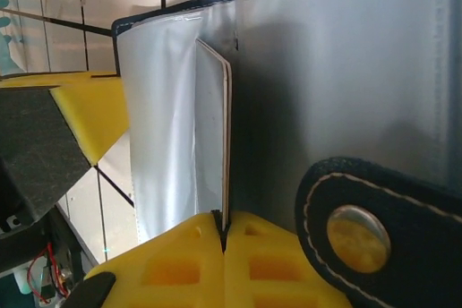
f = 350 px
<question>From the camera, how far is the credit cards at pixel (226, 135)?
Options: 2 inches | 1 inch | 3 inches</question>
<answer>3 inches</answer>
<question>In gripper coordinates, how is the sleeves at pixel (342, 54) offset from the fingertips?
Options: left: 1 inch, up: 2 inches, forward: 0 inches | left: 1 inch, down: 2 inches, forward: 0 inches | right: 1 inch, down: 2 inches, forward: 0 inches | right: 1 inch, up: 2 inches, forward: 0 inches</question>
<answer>right: 1 inch, up: 2 inches, forward: 0 inches</answer>
